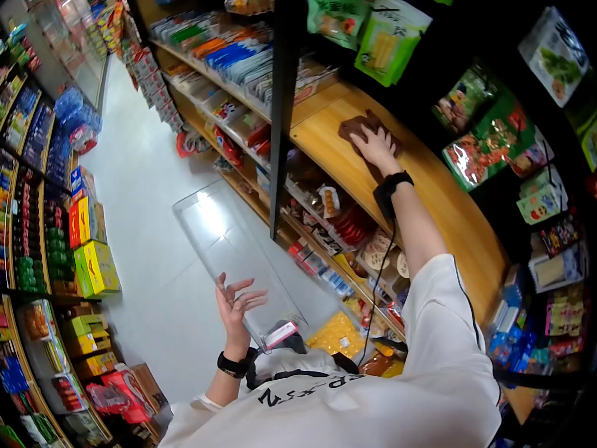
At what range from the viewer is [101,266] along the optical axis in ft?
3.17

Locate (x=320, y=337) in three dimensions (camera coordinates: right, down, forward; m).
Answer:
(0.134, 0.634, 1.175)

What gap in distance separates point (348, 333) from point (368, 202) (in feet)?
3.37

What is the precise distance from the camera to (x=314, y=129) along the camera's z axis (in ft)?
1.61

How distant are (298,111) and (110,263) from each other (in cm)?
140.0

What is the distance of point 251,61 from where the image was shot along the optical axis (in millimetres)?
467

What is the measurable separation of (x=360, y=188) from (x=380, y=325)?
2.828ft

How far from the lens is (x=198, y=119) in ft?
3.12

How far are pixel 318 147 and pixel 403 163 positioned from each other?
21.1 centimetres

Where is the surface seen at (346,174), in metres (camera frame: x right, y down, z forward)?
(0.102, -0.103, 0.468)

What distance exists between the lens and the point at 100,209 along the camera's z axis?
1.19m

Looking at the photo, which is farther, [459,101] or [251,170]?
[251,170]

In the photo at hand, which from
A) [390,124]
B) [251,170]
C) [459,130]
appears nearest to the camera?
[459,130]

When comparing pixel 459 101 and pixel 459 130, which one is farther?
pixel 459 130

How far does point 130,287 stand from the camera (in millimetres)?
1046

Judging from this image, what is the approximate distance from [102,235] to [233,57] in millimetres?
1419

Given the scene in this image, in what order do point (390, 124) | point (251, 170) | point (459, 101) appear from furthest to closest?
point (251, 170) > point (390, 124) > point (459, 101)

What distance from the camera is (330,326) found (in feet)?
3.95

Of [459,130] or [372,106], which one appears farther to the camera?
[372,106]

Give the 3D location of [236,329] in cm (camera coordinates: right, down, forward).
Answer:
(-9.7, 17.1, 33.1)

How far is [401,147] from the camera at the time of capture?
515 millimetres

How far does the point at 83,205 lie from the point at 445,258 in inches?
70.02

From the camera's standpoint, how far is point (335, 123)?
0.51m
